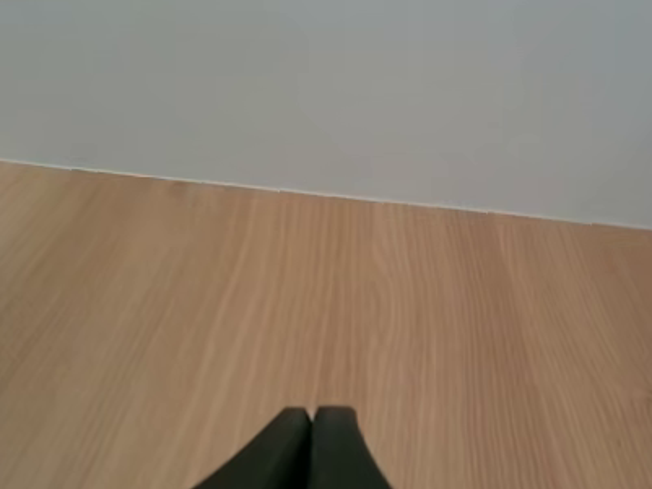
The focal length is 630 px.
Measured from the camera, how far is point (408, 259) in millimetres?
384

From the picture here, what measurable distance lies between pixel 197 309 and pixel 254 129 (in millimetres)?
137

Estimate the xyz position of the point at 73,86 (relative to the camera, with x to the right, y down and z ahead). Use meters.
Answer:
(-0.154, -0.097, 0.407)

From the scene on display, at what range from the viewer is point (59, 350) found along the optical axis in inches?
11.97

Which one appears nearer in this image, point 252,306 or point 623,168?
point 252,306

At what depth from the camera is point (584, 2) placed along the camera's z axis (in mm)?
350

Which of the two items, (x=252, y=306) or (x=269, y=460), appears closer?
(x=269, y=460)

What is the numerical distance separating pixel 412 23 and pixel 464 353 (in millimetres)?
192

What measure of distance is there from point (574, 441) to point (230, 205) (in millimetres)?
256

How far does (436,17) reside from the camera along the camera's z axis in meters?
0.362

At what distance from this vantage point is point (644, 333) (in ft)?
1.104

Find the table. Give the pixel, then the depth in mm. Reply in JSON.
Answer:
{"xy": [548, 353], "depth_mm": 320}

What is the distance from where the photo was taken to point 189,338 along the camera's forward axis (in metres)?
0.316

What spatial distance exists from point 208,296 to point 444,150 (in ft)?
0.594

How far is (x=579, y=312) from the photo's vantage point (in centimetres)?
34.9

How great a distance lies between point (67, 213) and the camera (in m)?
0.401

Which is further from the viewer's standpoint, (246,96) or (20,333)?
(246,96)

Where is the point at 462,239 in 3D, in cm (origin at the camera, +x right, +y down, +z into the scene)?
(8.9, -0.3, 40.5)
